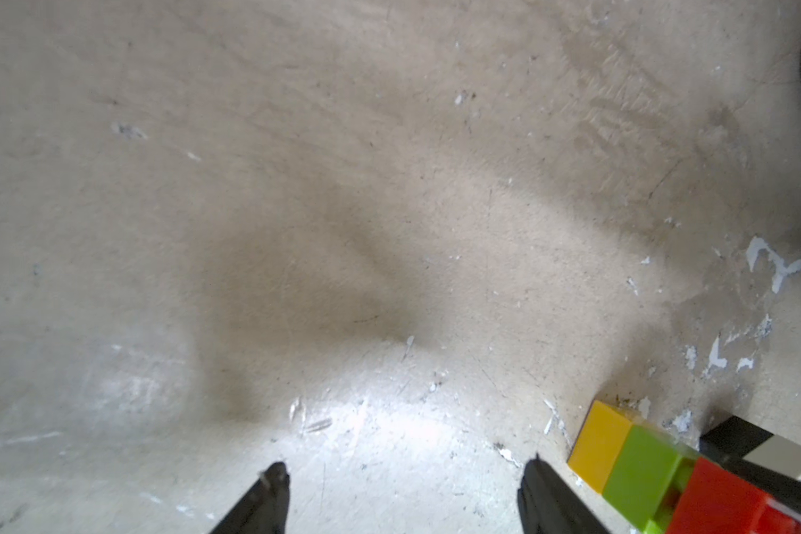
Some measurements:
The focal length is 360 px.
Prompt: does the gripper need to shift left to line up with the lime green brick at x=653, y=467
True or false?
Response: false

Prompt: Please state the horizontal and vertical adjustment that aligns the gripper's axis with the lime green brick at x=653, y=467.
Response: right 9.1 centimetres; down 3.2 centimetres

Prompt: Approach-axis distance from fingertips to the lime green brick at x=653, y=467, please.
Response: 2.8 centimetres

